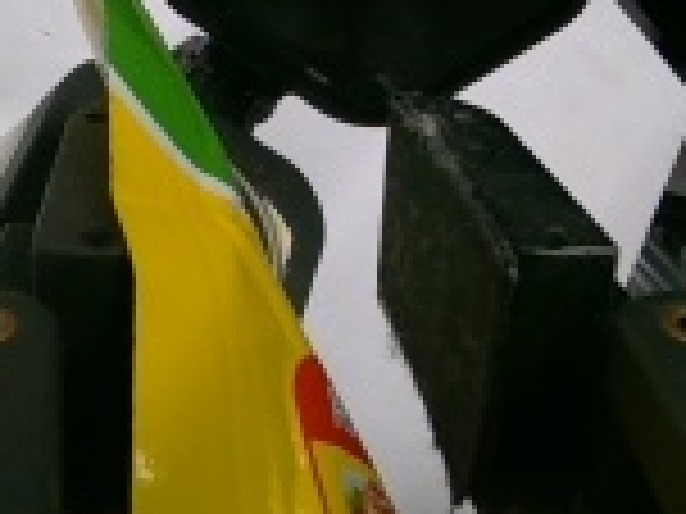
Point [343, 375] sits 33.6 centimetres from the camera.
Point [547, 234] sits 8.5 centimetres from the camera.
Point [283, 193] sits 23.2 centimetres from the camera.
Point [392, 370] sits 35.0 centimetres from the camera.
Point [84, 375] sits 8.3 centimetres from the camera.
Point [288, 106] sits 34.6 centimetres from the camera.
